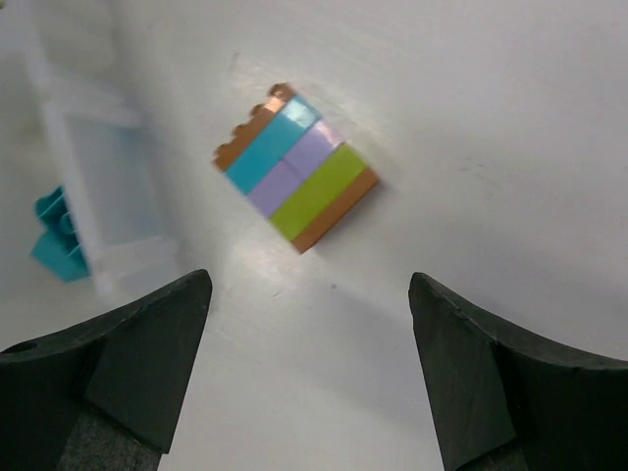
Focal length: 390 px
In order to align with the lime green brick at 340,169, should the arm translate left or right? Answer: Right
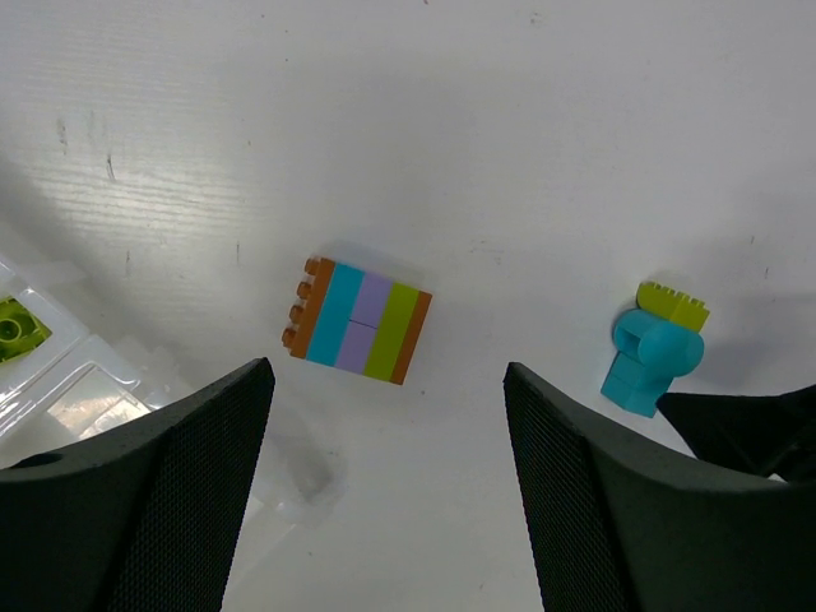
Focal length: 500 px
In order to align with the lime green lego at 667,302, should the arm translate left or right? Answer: Right
